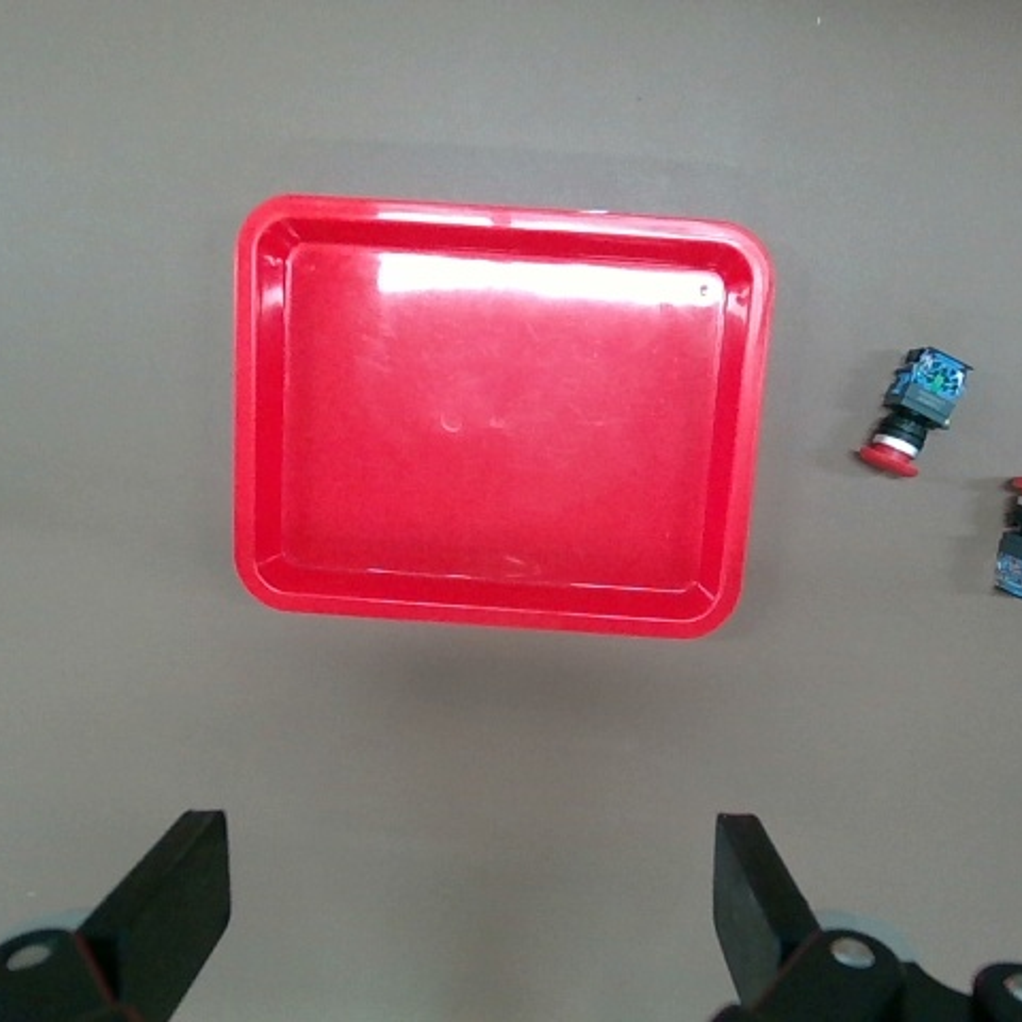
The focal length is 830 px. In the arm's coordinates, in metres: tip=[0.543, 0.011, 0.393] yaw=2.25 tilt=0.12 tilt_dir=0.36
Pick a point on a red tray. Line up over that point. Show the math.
Red tray: at (499, 405)
Going straight down, the gripper lands at: (532, 495)
Error right in the image: about -0.021 m
Error up in the image: about 0.060 m
Image right, in the arm's axes = (cos(yaw), sin(yaw)) = (cos(2.25), sin(2.25)) = (-0.628, 0.778)
Image up, in the arm's axes = (-sin(yaw), cos(yaw)) = (-0.778, -0.628)
Move = error right * image right + error up * image up = -0.021 * (-0.628, 0.778) + 0.060 * (-0.778, -0.628) = (-0.033, -0.054) m
Goal = tip + move = (0.543, 0.011) + (-0.033, -0.054) = (0.510, -0.043) m
Distance to move = sqrt((-0.033)^2 + (-0.054)^2) = 0.063 m
Already lined up (within 0.02 m)? 0.063 >= 0.02, so no
